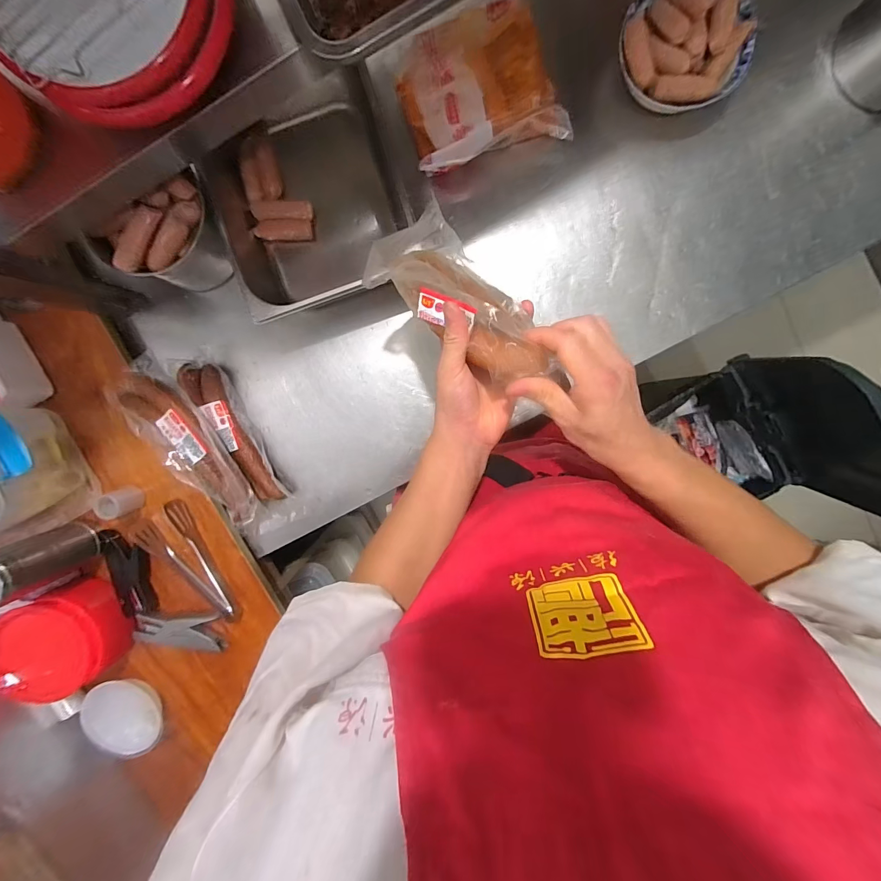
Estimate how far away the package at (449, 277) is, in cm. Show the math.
Edge pixels: (424, 210), (567, 385)
True size ≈ 22.9 cm
Size in the image = √((567 − 424)² + (385 − 210)²) = 226 px
Focal length ≈ 370 px
Depth = focal length × true size / size in the image = 370 × 22.9 / 226 = 37.5 cm
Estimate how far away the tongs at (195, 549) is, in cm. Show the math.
Edge pixels: (162, 507), (235, 617)
True size ≈ 21.5 cm
Size in the image = √((235 − 162)² + (617 − 507)²) = 132 px
Depth = focal length × true size / size in the image = 370 × 21.5 / 132 = 60.3 cm
